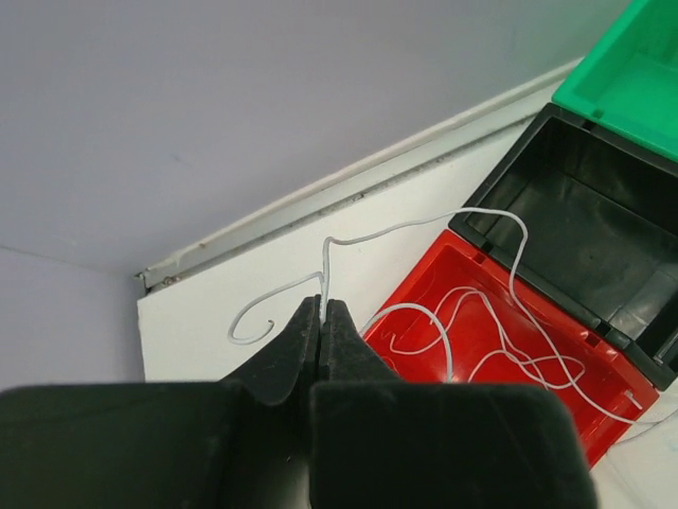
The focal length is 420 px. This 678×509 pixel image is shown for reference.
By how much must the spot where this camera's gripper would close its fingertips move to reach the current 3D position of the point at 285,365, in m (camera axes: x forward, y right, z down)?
(-0.064, -0.006, 0.005)

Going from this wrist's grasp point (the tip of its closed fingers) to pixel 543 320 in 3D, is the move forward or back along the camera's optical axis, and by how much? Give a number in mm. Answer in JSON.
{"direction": "forward", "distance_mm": 139}

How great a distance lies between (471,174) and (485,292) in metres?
0.116

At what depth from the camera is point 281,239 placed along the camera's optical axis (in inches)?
18.15

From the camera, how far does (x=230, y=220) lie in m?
0.496

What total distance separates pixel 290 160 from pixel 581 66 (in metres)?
0.259

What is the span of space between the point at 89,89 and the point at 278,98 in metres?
0.133

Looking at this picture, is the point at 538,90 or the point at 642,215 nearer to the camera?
the point at 642,215

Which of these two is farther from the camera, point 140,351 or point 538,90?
point 140,351

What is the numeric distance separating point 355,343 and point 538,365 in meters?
0.291

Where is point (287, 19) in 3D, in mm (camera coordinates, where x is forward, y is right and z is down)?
(270, -36, -158)

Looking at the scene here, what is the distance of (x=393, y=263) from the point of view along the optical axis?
0.405m

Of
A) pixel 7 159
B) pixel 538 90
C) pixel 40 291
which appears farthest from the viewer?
pixel 40 291

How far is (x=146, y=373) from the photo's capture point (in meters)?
0.491

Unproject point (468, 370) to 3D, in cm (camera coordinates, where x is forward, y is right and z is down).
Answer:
(35.3, 10.8, 9.4)

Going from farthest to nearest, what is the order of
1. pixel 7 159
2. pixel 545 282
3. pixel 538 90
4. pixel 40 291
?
pixel 40 291 → pixel 538 90 → pixel 7 159 → pixel 545 282

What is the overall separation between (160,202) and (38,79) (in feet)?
0.561

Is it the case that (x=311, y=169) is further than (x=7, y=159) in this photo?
Yes

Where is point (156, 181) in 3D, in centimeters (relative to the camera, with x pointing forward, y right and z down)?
(39.1, -17.6, -7.4)

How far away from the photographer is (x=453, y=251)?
314mm

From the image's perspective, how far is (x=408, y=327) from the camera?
36.6 cm

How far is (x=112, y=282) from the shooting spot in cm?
52.9

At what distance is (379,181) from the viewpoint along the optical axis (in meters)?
0.441

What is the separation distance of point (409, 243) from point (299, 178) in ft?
0.464

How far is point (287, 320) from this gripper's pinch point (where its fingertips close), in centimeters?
29.5

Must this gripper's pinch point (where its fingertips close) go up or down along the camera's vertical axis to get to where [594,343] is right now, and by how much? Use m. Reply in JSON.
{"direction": "down", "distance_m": 0.036}

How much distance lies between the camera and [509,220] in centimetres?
36.9
